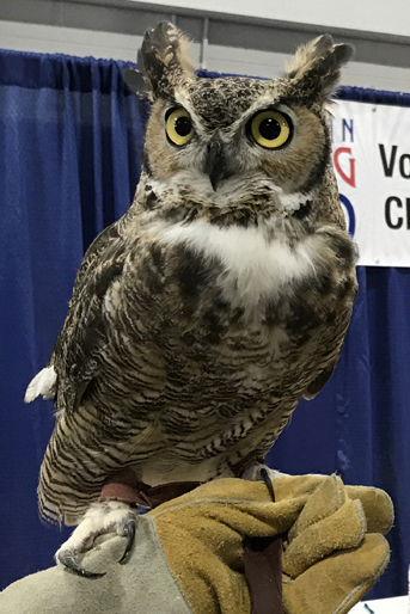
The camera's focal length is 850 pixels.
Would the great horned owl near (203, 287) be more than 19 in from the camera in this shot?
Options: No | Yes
Yes
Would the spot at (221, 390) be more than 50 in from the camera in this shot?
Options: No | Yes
No
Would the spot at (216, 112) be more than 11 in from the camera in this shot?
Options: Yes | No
Yes
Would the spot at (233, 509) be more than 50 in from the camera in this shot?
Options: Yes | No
No
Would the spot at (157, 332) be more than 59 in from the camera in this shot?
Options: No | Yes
No
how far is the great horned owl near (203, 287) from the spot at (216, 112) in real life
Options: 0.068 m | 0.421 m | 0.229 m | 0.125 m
0.125 m
